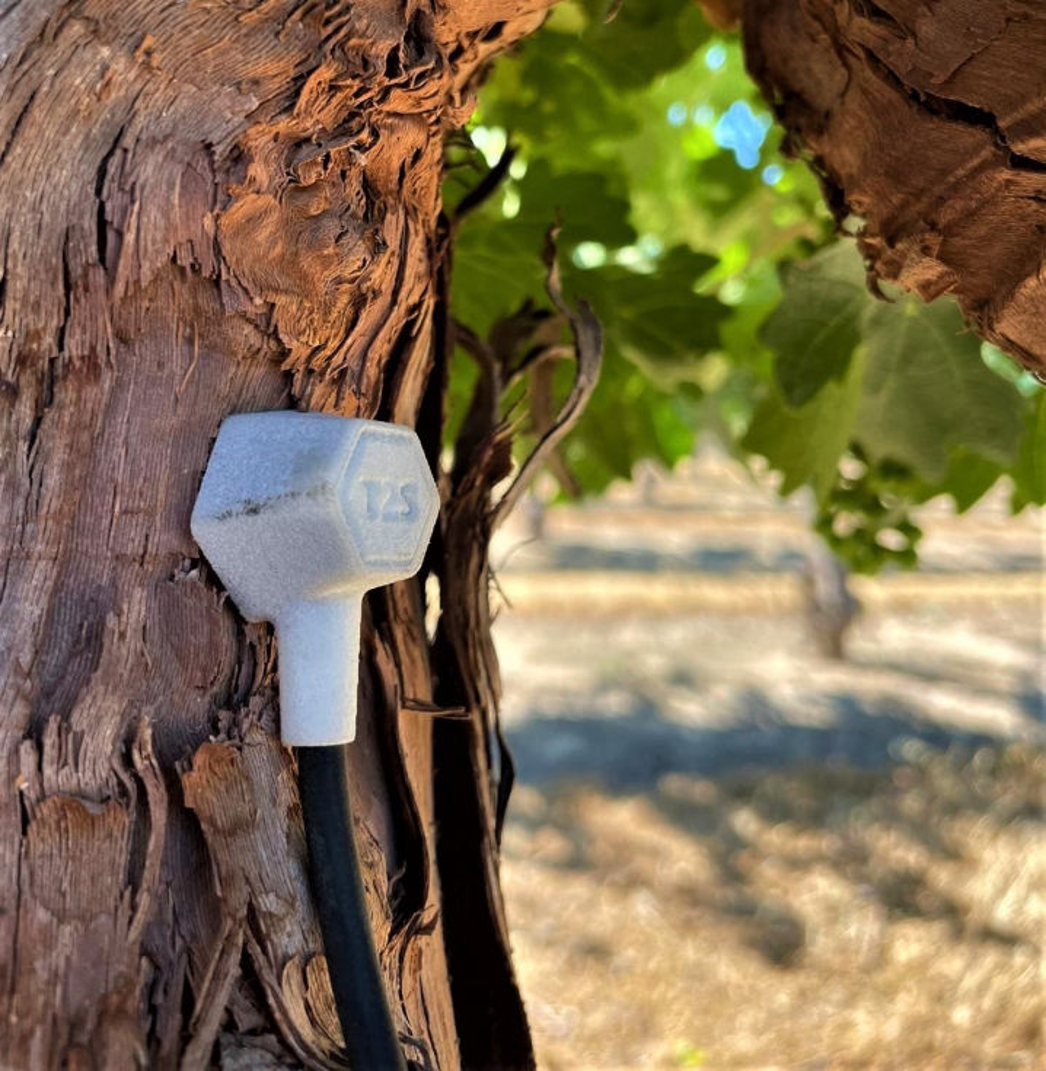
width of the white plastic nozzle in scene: 0.037 m
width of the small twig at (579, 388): 0.004 m
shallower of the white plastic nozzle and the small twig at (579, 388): the white plastic nozzle
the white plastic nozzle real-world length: 0.054 m
